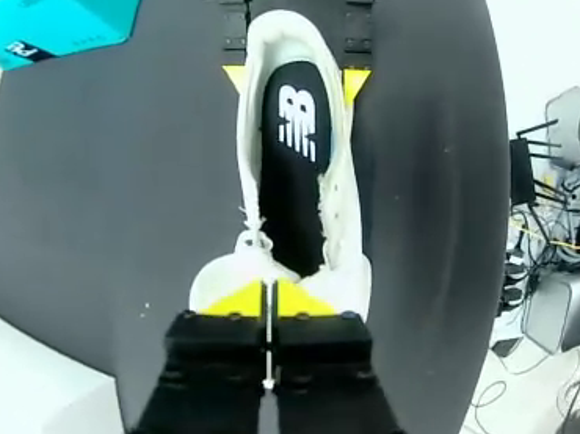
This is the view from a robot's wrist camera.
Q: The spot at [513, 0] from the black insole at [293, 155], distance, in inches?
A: approx 55 inches
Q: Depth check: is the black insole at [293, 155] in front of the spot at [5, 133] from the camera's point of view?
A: Yes
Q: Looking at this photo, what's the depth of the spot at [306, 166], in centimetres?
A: About 25 centimetres.
